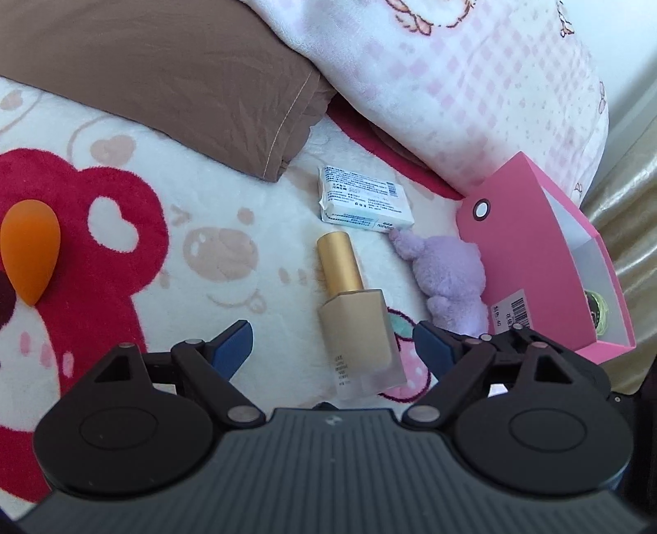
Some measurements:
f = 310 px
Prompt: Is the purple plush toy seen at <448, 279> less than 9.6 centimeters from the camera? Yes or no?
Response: no

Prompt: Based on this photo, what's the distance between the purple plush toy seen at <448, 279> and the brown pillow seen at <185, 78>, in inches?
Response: Roughly 9.7 inches.

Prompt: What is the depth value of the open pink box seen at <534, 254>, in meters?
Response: I'd say 0.222 meters.

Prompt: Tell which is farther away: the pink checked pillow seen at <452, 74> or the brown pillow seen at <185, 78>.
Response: the pink checked pillow

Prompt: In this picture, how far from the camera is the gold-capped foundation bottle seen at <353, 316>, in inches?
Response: About 7.0 inches.

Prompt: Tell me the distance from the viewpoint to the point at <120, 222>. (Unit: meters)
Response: Depth: 0.153 meters.

